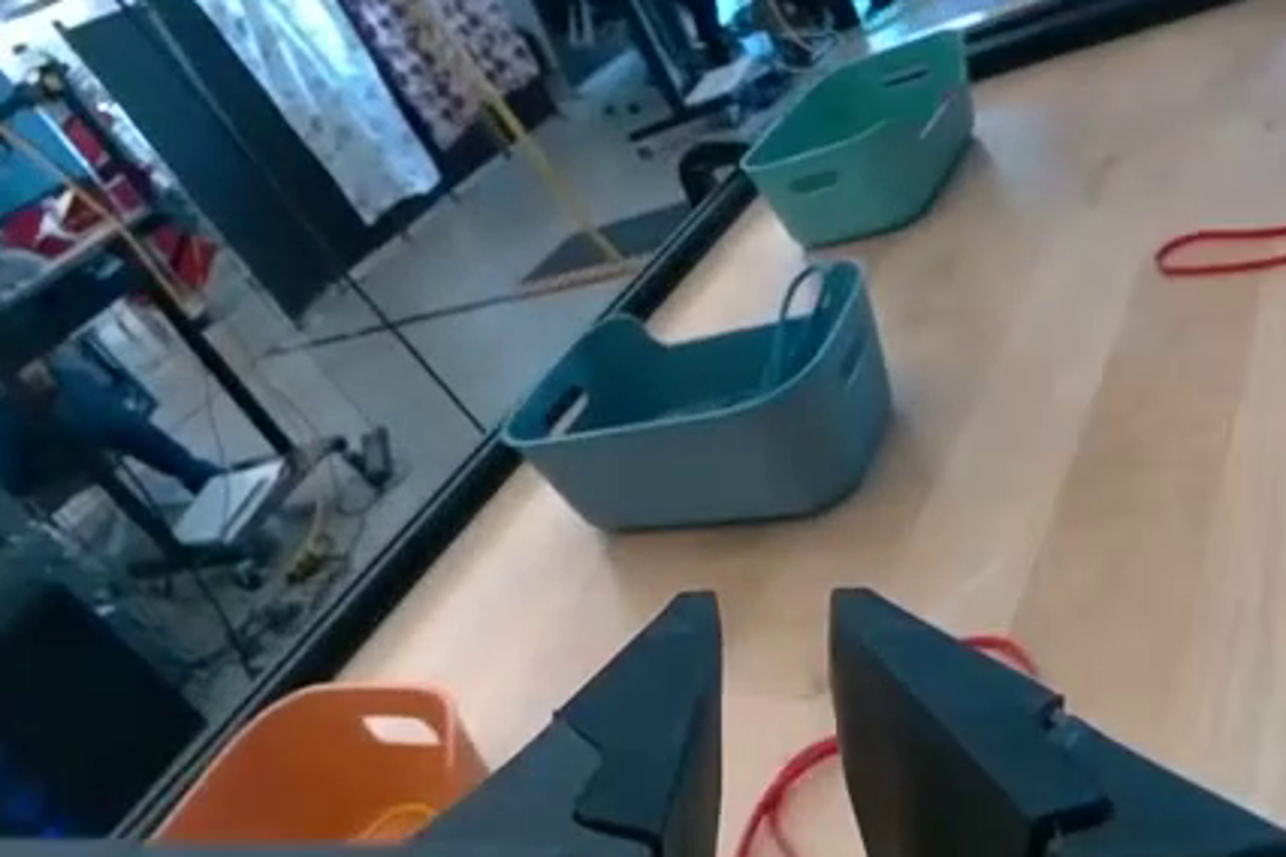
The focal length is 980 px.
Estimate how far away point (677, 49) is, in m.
4.445
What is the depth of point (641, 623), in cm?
37.1
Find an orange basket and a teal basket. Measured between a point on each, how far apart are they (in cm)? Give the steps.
Orange basket: pixel (348, 764), depth ≈ 32.7 cm
Teal basket: pixel (722, 433), depth ≈ 34.8 cm
Gap across the image ≈ 16.9 cm
Depth gap = 34.8 - 32.7 = 2.1 cm
Straight-line distance = √(gap across the image² + depth gap²) = √(16.9² + 2.1²) = 17.0 cm
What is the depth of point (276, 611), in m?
2.602
